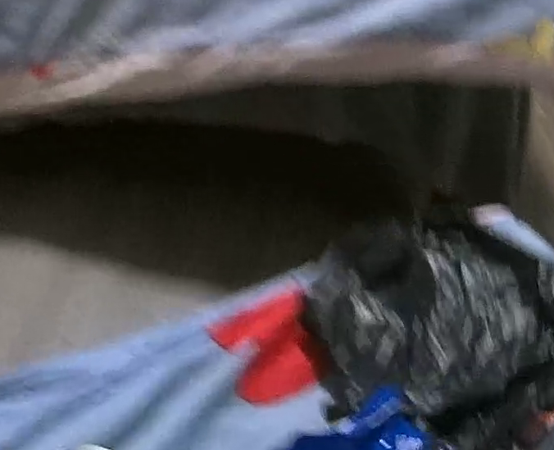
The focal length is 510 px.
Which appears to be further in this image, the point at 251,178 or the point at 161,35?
the point at 251,178

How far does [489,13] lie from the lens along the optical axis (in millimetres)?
370

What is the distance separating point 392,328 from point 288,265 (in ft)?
1.35

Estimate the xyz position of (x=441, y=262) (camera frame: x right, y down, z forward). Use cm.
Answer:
(8.1, 1.6, 23.9)

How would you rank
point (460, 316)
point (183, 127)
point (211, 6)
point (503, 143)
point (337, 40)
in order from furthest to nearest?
point (183, 127)
point (503, 143)
point (211, 6)
point (337, 40)
point (460, 316)

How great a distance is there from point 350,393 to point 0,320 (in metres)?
0.50

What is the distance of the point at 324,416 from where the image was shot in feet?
0.80

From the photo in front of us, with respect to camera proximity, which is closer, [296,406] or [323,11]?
[296,406]

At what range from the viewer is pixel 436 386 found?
197 millimetres

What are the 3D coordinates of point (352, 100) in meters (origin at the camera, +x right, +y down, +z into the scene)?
(0.083, -0.139, 0.543)

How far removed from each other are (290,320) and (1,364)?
0.42m

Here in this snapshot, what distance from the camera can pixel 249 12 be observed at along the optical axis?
47.3 cm

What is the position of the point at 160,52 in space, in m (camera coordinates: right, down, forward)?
(-0.119, -0.188, 0.506)

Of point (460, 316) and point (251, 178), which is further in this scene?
point (251, 178)

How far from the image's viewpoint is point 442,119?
0.53 meters

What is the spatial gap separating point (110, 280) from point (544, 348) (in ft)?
1.76

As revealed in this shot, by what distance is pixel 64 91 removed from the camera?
0.55 metres

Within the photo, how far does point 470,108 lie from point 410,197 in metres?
0.21

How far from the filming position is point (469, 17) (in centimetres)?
37.8

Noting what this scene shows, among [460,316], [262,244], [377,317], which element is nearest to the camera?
[460,316]

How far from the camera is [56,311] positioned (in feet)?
1.88

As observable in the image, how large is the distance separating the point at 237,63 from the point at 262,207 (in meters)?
0.28

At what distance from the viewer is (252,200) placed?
28.88 inches
